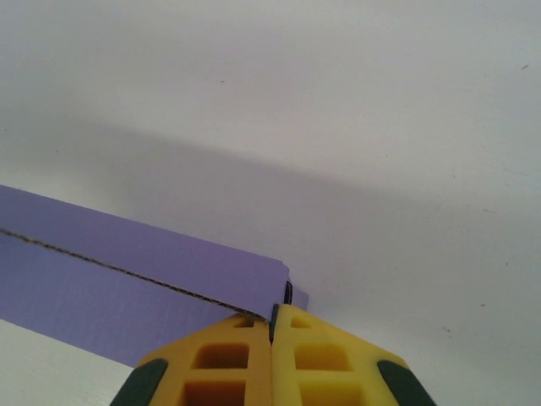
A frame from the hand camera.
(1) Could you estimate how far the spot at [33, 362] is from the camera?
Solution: approx. 22.4 cm
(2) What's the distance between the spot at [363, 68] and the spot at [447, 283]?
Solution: approx. 17.2 cm
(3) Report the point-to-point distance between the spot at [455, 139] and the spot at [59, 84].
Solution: approx. 34.5 cm
